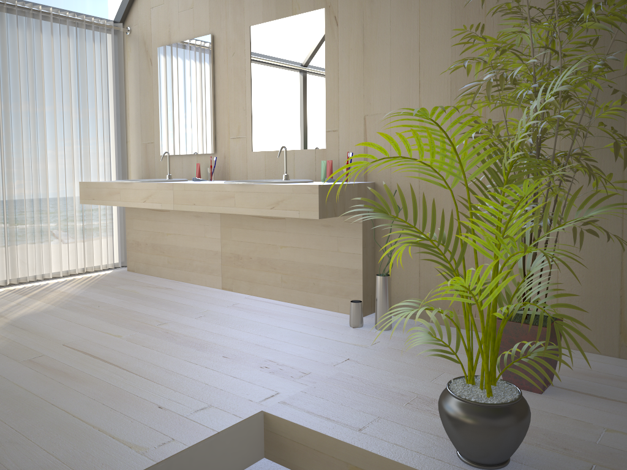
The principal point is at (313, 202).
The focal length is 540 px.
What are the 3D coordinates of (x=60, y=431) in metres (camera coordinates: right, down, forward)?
(-0.83, 0.75, 1.78)

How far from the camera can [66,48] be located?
4.25m

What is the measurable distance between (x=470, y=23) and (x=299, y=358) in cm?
186

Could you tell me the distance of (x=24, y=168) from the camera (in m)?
4.06

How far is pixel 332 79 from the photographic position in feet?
10.9

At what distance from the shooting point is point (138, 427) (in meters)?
1.81

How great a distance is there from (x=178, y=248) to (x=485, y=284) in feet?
9.58

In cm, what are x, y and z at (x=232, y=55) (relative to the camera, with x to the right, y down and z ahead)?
(-57, -105, 387)

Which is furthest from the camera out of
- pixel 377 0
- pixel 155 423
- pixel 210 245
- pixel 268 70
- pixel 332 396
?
pixel 210 245

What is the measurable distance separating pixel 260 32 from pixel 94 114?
1.67m

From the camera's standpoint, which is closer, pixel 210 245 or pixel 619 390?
pixel 619 390

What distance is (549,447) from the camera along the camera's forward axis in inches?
65.1

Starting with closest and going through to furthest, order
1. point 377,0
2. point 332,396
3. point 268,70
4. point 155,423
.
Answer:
point 155,423 → point 332,396 → point 377,0 → point 268,70

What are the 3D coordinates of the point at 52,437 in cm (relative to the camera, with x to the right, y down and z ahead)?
(-84, 76, 175)

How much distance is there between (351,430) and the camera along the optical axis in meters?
1.77

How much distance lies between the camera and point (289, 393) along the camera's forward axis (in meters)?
2.07

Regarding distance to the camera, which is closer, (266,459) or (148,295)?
(266,459)

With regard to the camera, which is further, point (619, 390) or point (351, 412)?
point (619, 390)

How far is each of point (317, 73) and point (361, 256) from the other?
1.19 m

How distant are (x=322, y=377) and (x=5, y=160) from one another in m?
3.05

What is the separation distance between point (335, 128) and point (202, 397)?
1.84 m

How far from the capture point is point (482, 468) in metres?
1.52

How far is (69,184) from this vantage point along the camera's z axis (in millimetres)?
4315
